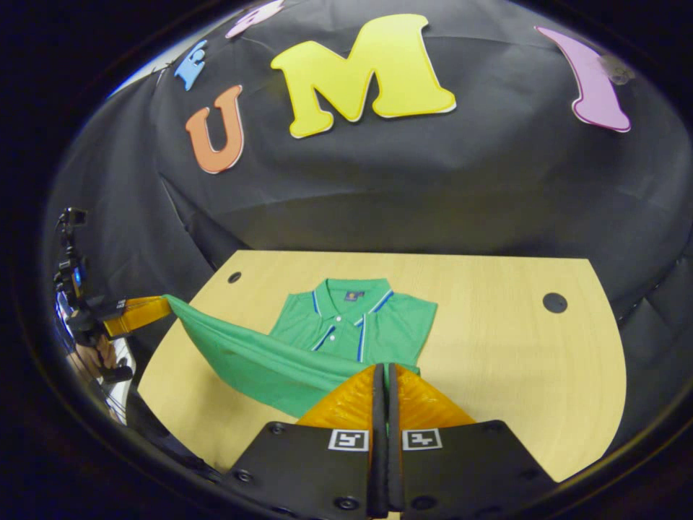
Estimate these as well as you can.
From the viewpoint of this shot, is pixel column 294, row 276 under 1000 millimetres away? True or false?
Answer:
true
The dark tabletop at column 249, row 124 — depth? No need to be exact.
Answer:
I'd need a view that shows the dark tabletop, and this one doesn't.
Find the pale wood-grain tabletop. Give the pixel, then the depth in millimetres.
Answer:
column 512, row 361, 260 millimetres
Guess how far pixel column 318, row 232 is from the lens. No need to be exact.
Answer:
around 630 millimetres
